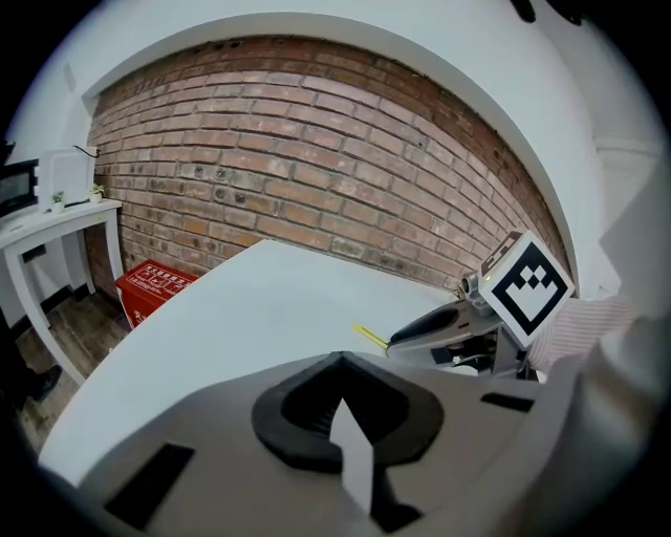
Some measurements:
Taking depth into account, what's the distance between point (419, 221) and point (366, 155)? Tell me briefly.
Around 26.7 centimetres.
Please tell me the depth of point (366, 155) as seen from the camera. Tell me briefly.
Roughly 39.5 centimetres from the viewpoint.
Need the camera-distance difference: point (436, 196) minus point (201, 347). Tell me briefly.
By about 33.1 centimetres.
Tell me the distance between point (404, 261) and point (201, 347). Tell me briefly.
That's roughly 55.8 centimetres.
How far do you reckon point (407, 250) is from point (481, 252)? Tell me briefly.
I'd say 37.8 centimetres.
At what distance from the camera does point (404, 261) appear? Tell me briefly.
Its depth is about 52.6 centimetres.
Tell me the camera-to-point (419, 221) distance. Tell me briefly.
Maybe 47.7 centimetres.
